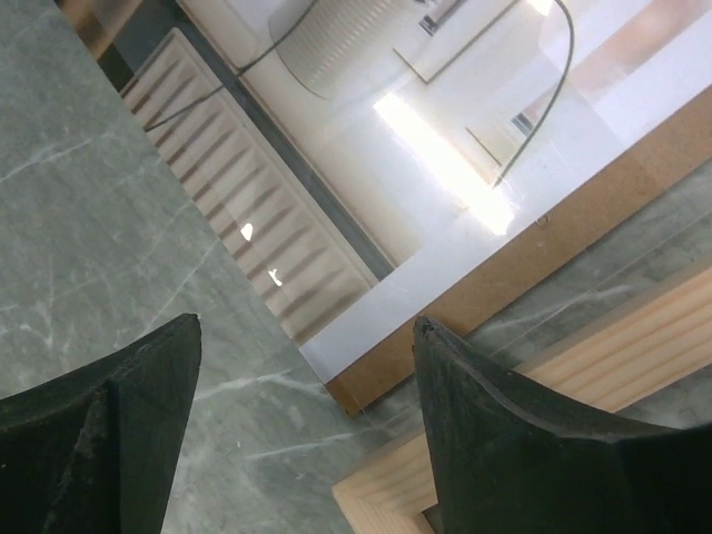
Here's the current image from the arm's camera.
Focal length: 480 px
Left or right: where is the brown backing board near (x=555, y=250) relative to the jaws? Right
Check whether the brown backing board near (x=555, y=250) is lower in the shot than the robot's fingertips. No
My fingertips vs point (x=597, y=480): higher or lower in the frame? Higher
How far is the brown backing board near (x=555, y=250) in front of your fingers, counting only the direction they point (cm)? 1.8 cm
